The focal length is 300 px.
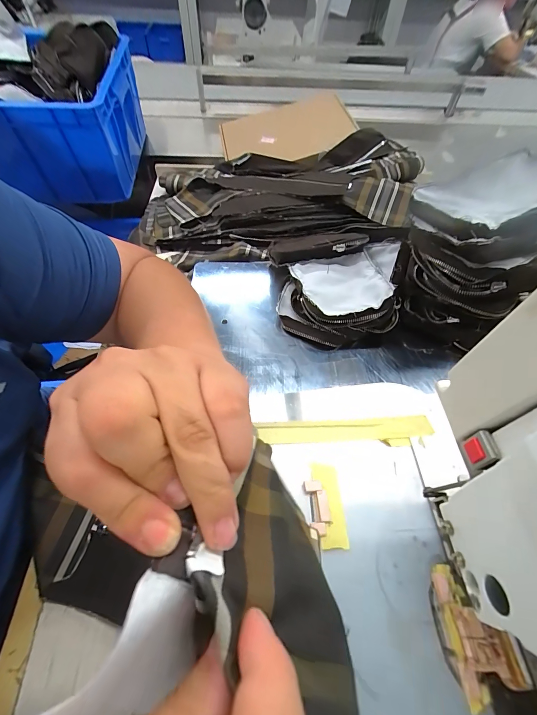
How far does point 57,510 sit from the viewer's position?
0.948ft

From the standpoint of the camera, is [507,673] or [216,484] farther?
[507,673]

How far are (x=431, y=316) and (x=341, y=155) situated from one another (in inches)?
19.06

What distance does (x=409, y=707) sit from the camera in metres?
0.217

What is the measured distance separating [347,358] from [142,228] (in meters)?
0.442

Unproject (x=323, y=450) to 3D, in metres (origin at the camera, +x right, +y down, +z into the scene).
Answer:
(0.057, 0.096, 0.316)

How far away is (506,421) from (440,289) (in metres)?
0.232

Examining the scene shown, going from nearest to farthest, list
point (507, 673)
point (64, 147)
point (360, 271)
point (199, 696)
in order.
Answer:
point (199, 696) < point (507, 673) < point (360, 271) < point (64, 147)

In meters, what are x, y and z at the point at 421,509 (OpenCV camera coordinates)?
(0.146, 0.145, 0.289)

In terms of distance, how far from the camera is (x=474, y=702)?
22.0cm

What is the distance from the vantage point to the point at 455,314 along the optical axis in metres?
0.377

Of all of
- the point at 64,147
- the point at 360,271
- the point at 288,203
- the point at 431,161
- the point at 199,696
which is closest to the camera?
the point at 199,696

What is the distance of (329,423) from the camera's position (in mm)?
333

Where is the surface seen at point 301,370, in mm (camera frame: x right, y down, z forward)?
(41, 16, 374)

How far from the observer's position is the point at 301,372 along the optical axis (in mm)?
373

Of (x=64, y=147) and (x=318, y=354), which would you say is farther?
(x=64, y=147)

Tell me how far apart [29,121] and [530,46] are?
7.705 feet

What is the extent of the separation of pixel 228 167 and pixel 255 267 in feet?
0.992

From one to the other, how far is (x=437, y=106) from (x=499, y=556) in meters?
1.199

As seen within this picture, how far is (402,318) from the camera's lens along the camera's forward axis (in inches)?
16.22

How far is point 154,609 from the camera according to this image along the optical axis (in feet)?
0.331

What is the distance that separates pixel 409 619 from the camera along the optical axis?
0.804ft

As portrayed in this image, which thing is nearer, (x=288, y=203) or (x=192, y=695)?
(x=192, y=695)
